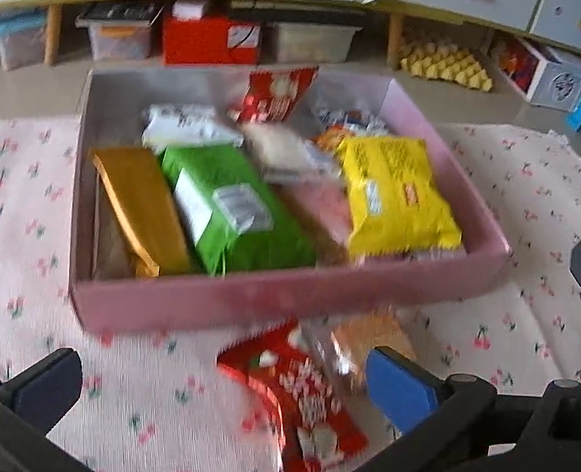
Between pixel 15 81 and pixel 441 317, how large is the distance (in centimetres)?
106.7

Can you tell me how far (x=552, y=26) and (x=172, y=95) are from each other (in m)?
1.25

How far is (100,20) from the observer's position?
0.92 m

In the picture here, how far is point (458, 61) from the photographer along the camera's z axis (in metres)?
1.26

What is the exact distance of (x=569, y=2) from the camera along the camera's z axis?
3.448ft

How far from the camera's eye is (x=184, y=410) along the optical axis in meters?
0.21

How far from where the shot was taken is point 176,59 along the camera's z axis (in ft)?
3.35

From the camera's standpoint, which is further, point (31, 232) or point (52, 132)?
point (52, 132)

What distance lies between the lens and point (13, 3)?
2.699 feet

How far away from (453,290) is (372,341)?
0.258 feet

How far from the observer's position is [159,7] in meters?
0.95

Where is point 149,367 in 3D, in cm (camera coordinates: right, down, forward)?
(-6.9, 6.6, 22.1)

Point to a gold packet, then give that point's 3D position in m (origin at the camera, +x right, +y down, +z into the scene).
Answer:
(136, 205), at (-0.081, -0.016, 0.241)

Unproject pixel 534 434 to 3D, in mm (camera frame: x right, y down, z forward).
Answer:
(46, 36, 73)

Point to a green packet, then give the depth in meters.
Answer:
(234, 205), 0.240 meters

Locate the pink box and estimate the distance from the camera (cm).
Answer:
(291, 297), 23.5 cm

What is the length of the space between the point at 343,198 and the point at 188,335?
0.413 ft

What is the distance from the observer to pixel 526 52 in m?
1.25

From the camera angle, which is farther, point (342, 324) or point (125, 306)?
point (342, 324)

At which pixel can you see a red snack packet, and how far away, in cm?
(294, 398), 20.4 cm

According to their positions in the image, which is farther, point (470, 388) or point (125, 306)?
point (125, 306)

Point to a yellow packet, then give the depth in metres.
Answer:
(396,192), 0.262 metres
